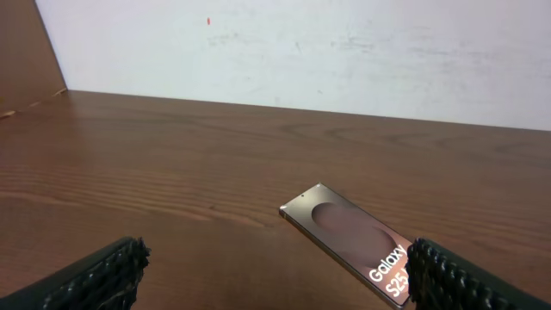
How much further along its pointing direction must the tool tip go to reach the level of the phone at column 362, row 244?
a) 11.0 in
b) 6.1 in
b)
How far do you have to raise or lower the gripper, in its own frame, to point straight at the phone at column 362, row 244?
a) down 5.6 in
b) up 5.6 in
a)
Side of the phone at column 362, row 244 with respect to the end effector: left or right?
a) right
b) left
a)
